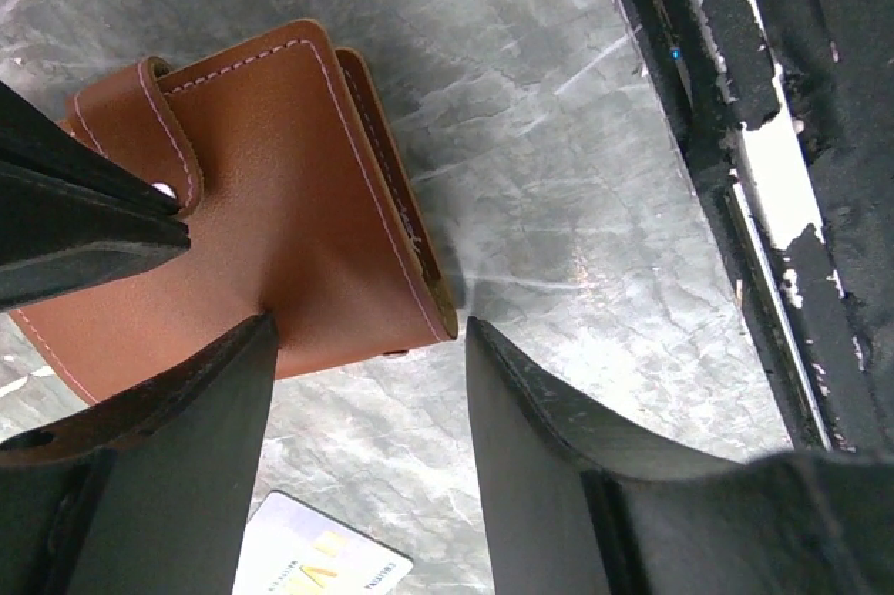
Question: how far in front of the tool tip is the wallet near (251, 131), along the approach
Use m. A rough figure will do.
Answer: 0.02 meters

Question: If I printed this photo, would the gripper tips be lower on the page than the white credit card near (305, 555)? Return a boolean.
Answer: false

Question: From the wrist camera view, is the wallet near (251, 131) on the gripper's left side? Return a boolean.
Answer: true

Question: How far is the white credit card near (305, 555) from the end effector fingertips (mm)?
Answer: 106 millimeters

